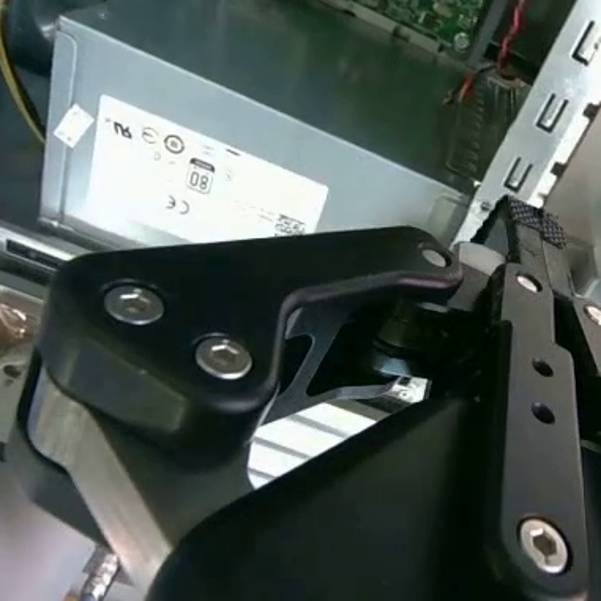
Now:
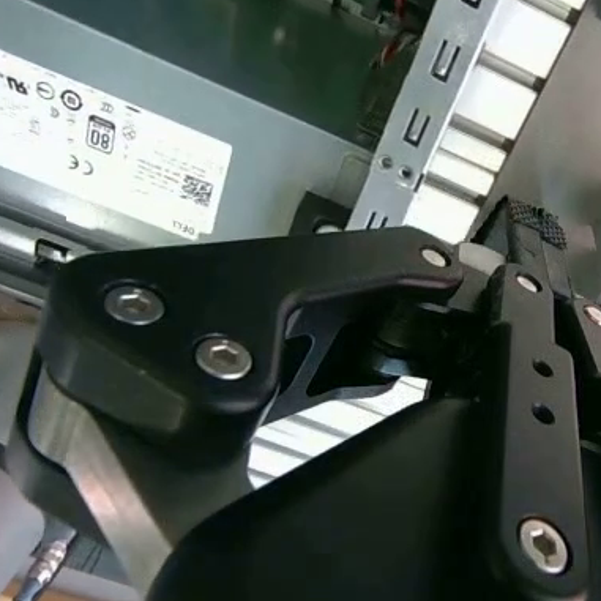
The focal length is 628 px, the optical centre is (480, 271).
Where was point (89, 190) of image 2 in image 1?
[184, 228]
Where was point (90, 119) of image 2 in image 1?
[191, 161]
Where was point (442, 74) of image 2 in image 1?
[547, 125]
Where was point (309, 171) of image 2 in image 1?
[401, 211]
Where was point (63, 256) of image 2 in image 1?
hidden
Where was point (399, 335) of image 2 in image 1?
on the gripper
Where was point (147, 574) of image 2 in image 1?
on the gripper
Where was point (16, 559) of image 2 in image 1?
[72, 574]
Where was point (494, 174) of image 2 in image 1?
[544, 197]
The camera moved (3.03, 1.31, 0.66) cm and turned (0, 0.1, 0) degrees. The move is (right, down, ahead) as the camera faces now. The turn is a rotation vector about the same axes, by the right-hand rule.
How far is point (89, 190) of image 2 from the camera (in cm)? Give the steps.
Match in image 1: (184, 228)
Lens distortion: small
Corrected for the turn = (184, 228) rotated by (0, -0.1, 0) degrees = (183, 228)
Shift in x = 183 - 89 = 94 px
Pixels from centre = 183 - 480 = -297 px
Depth = (focal length × move right - pixels from centre × move ahead) / shift = (628 × 3.03 - (-297) × 0.66) / 94 = (1902.84 - (-196.02)) / 94 = 2098.86 / 94 = 22.3 cm
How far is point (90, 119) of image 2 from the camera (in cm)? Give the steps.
Match in image 1: (191, 161)
Lens distortion: small
Corrected for the turn = (191, 161) rotated by (0, -0.1, 0) degrees = (190, 161)
Shift in x = 190 - 90 = 100 px
Pixels from centre = 190 - 480 = -290 px
Depth = (focal length × move right - pixels from centre × move ahead) / shift = (628 × 3.03 - (-290) × 0.66) / 100 = (1902.84 - (-191.4)) / 100 = 2094.24 / 100 = 20.9 cm
